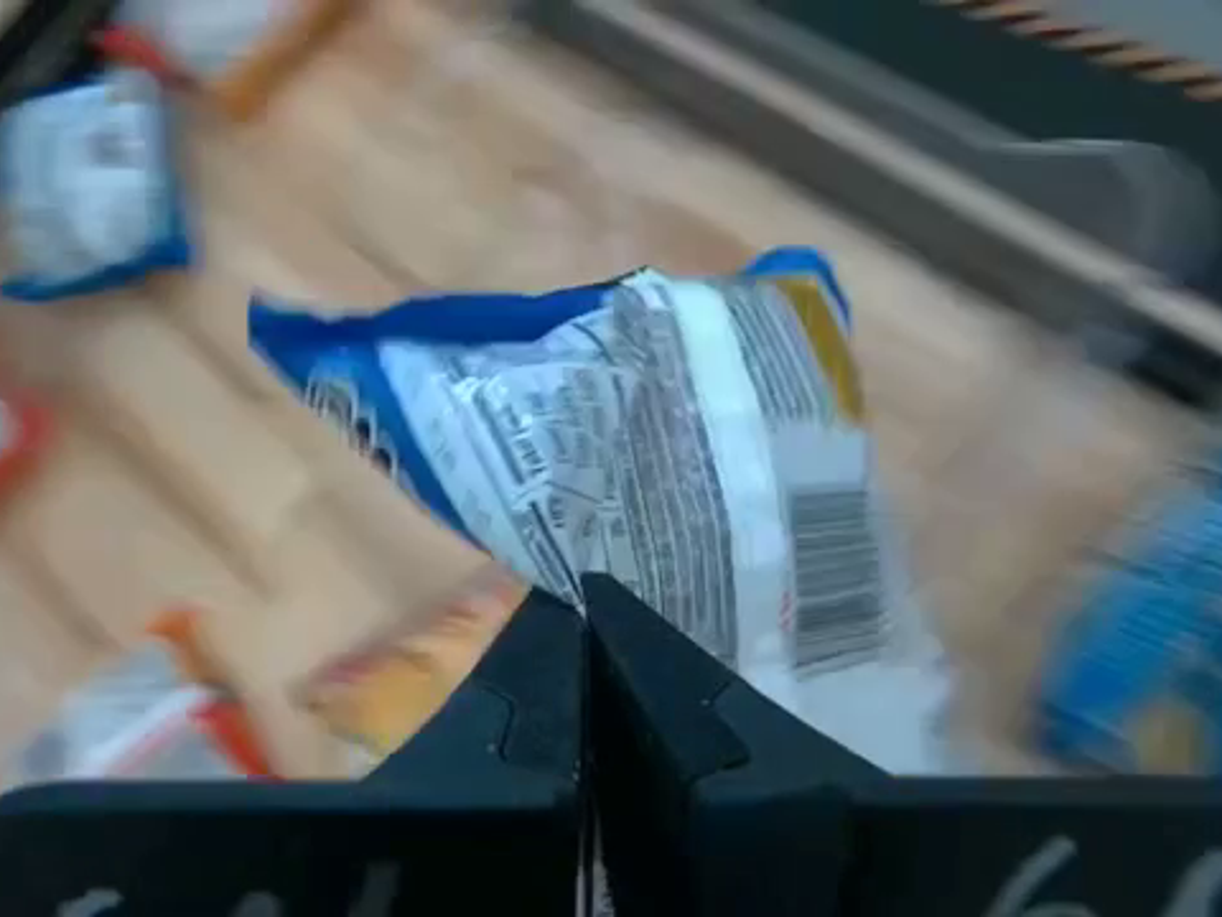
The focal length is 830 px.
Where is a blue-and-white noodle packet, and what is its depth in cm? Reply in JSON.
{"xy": [85, 169], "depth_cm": 45.2}
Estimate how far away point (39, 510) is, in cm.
45.2
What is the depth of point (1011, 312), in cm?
36.7
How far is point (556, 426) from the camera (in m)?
0.111
